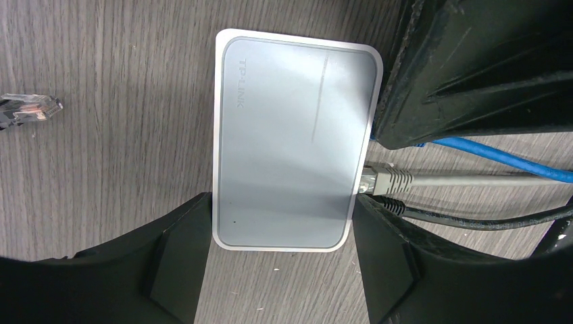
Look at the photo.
Prompt: What's the camera depth reading for the switch, in metres? Reply in plain English.
Response: 0.129 meters.

